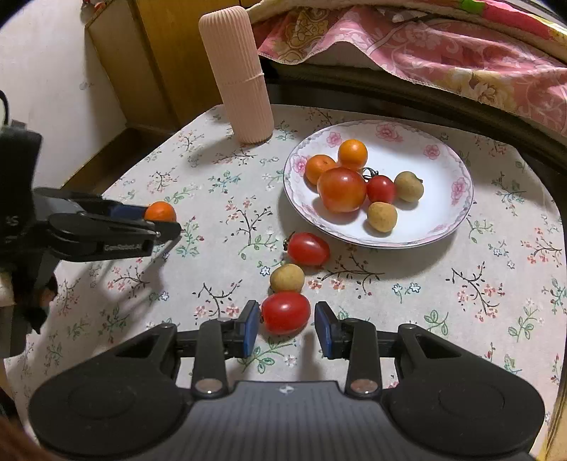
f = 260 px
The tall ribbed pale-pink cylinder at (241, 82) vs the large orange-red tomato at (341, 190), which is nearer the lens?
large orange-red tomato

For this image, determine the depth of the red oval cherry tomato at (285, 313). Give it in cm. Leave out the unit.
17.2

Depth of the small tan round longan at (287, 278) from the viewer (cm)? Leave out the unit.
19.0

